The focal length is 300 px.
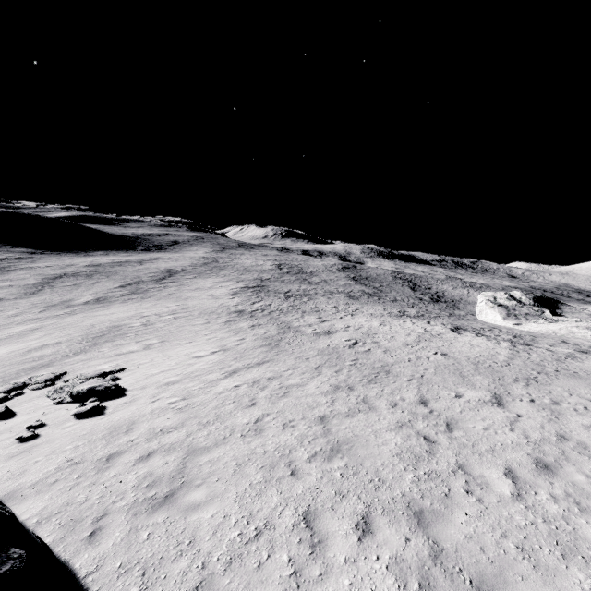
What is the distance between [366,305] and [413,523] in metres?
42.0

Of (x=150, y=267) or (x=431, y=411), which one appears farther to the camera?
(x=150, y=267)

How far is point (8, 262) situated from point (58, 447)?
75022 mm

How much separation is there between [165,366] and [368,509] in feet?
45.7

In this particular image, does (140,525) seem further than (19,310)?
No

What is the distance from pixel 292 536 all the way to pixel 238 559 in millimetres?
1004

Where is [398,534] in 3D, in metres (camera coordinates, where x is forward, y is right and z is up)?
(5.44, 1.90, -4.40)

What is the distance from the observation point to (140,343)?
76.1 feet

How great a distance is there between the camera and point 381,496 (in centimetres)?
637

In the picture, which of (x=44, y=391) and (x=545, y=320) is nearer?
(x=44, y=391)

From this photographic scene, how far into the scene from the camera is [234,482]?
22.8 ft

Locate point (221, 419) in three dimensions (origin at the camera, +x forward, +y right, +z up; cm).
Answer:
(997, -251, -419)

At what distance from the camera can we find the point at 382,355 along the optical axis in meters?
17.7

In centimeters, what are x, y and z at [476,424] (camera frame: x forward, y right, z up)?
(948, 582, -413)

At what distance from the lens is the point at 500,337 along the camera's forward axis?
26.3 metres

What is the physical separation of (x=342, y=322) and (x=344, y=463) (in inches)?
906

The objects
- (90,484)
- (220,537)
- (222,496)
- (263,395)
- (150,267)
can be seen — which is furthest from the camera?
(150,267)

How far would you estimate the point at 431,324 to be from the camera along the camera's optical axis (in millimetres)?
32531

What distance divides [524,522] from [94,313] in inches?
1613

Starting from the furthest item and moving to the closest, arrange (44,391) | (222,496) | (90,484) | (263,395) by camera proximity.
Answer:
(44,391) > (263,395) > (90,484) > (222,496)

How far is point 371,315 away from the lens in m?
36.8

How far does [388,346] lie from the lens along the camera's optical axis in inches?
797

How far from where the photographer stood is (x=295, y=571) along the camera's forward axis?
4.85m
